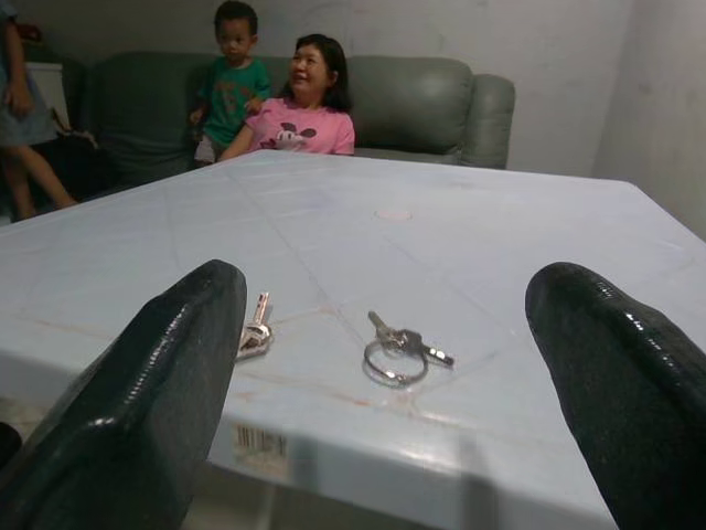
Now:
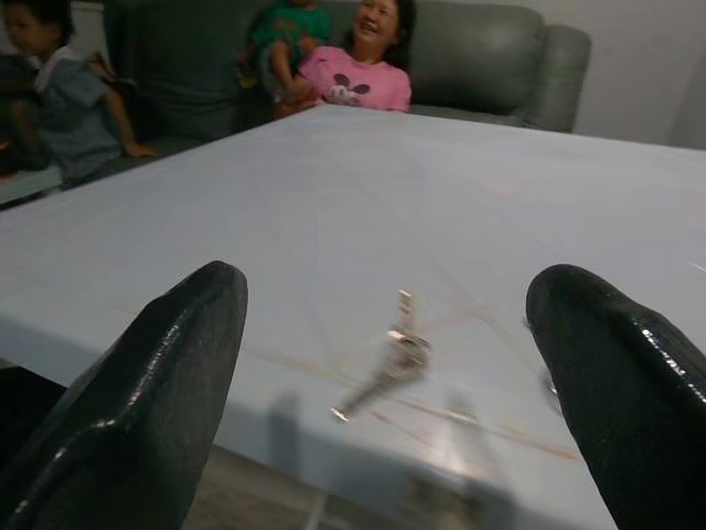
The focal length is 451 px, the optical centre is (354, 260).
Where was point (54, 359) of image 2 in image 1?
out of view
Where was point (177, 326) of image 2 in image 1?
on the gripper
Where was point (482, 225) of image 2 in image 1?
[362, 237]
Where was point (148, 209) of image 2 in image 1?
[61, 234]
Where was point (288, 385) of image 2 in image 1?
hidden
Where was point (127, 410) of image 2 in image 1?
on the gripper
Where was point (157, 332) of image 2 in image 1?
on the gripper
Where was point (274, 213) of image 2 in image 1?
[177, 234]
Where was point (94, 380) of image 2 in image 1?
on the gripper
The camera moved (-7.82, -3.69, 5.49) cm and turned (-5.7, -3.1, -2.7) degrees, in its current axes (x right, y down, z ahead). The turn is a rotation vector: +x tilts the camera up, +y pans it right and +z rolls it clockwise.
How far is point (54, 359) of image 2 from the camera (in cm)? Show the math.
Match in image 1: out of view, so can't triangulate
Depth ≈ 23.2 cm
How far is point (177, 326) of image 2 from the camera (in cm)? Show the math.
Match in image 1: it moves with the camera, so can't triangulate
Depth ≈ 7.0 cm
